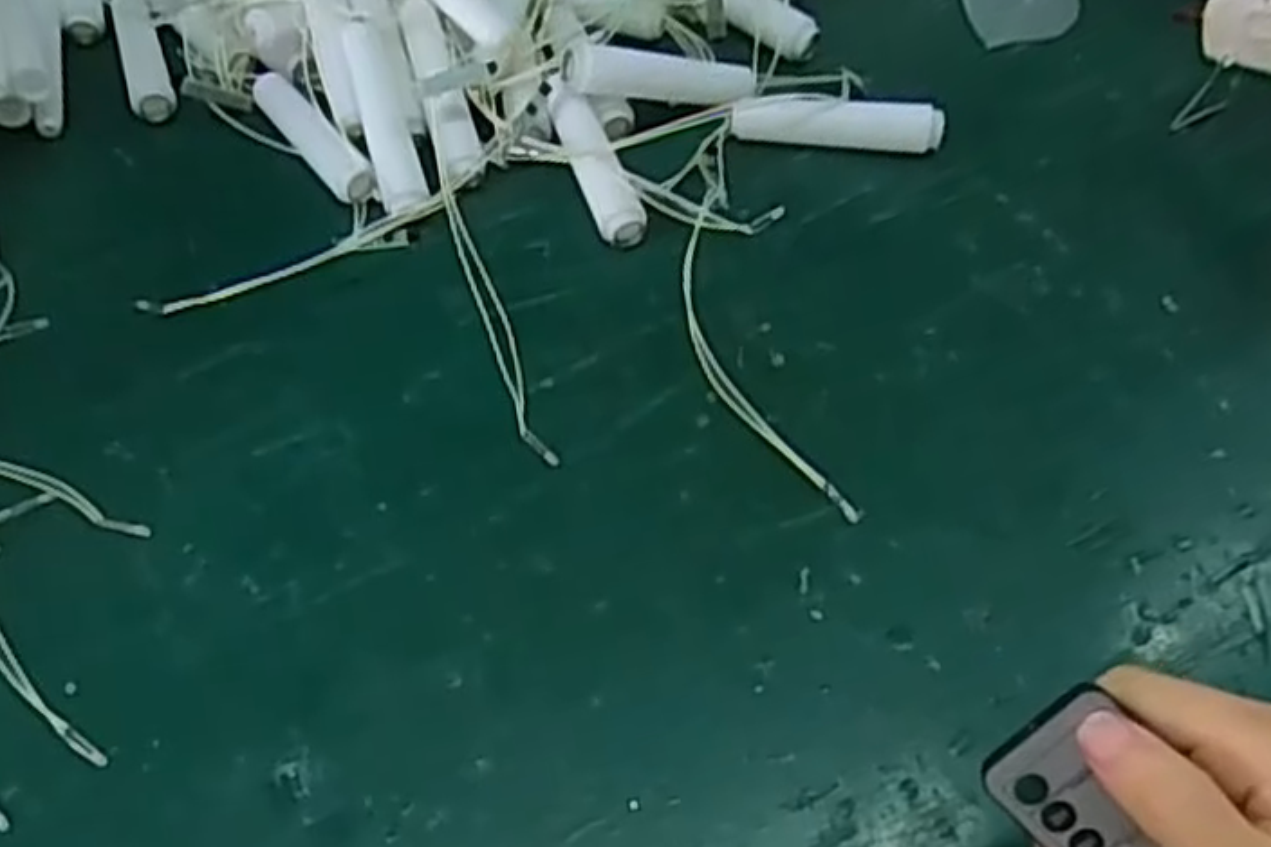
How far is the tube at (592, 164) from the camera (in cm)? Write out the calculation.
Opposite edges: (560, 81), (633, 246)
True span ≈ 7.5 cm
Apparent span = √((633 − 560)² + (246 − 81)²) = 180 px
Focal length ≈ 1180 px
Depth = focal length × true span ÷ apparent span = 1180 × 7.5 ÷ 180 = 49.2 cm
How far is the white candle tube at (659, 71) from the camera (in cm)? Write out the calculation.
Opposite edges: (565, 67), (755, 89)
True span ≈ 8.3 cm
Apparent span = √((755 − 565)² + (89 − 67)²) = 191 px
Depth = focal length × true span ÷ apparent span = 1180 × 8.3 ÷ 191 = 51.3 cm
